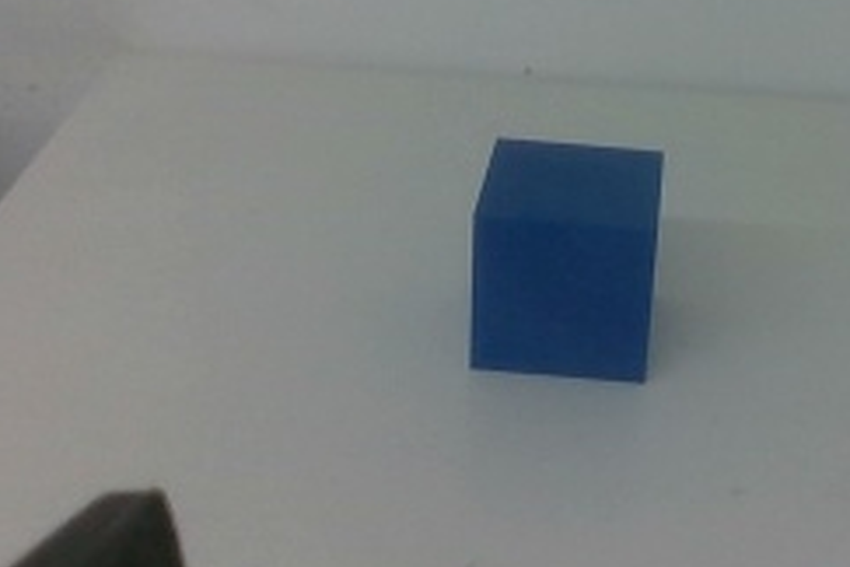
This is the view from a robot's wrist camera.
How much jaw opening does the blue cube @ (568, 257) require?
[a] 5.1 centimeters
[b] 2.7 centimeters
[a] 5.1 centimeters
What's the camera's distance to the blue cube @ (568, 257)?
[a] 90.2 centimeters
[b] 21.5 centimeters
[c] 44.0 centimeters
[c] 44.0 centimeters
